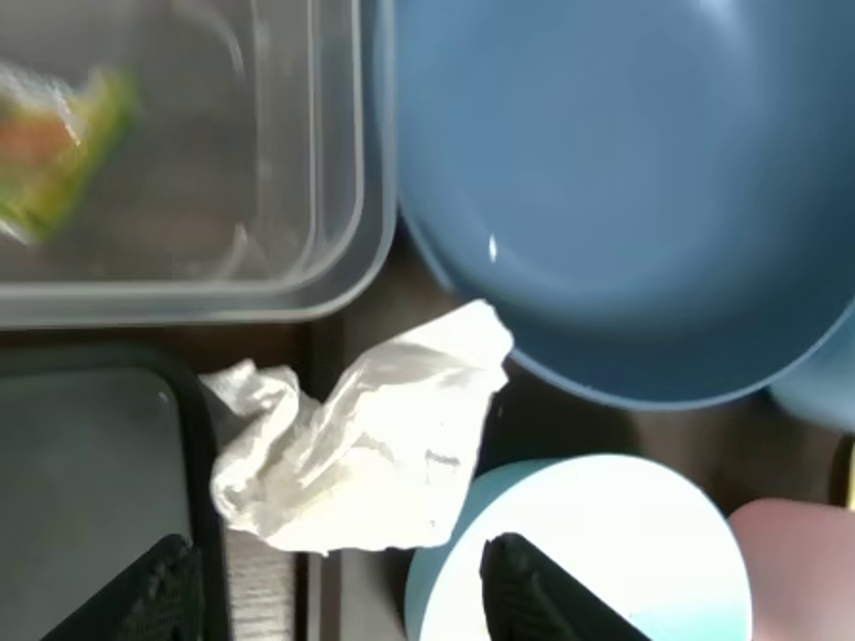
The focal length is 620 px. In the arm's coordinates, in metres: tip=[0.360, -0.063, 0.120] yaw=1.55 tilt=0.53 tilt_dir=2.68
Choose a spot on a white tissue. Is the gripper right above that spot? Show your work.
White tissue: pixel (343, 475)
Where the gripper would land: (269, 482)
Error right in the picture ~ 0.016 m
Error up in the picture ~ 0.003 m
Picture right, in the arm's axes = (cos(yaw), sin(yaw)) = (cos(1.55), sin(1.55)) = (0.021, 1.000)
Picture up, in the arm's axes = (-sin(yaw), cos(yaw)) = (-1.000, 0.021)
Move = error right * picture right + error up * picture up = 0.016 * (0.021, 1.000) + 0.003 * (-1.000, 0.021) = (-0.003, 0.016) m
Goal = tip + move = (0.360, -0.063) + (-0.003, 0.016) = (0.357, -0.047) m
Length of the move = sqrt((-0.003)**2 + 0.016**2) = 0.016 m
Lined up (within 0.02 m)? 0.016 < 0.02, so yes
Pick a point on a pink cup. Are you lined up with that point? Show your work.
Pink cup: pixel (844, 567)
Where the gripper would land: (269, 482)
Error right in the picture ~ 0.192 m
Error up in the picture ~ -0.036 m
Picture right, in the arm's axes = (cos(yaw), sin(yaw)) = (cos(1.55), sin(1.55)) = (0.021, 1.000)
Picture up, in the arm's axes = (-sin(yaw), cos(yaw)) = (-1.000, 0.021)
Move = error right * picture right + error up * picture up = 0.192 * (0.021, 1.000) + (-0.036) * (-1.000, 0.021) = (0.040, 0.191) m
Goal = tip + move = (0.360, -0.063) + (0.040, 0.191) = (0.400, 0.128) m
Length of the move = sqrt(0.040**2 + 0.191**2) = 0.195 m
Lined up (within 0.02 m)? 0.195 >= 0.02, so no
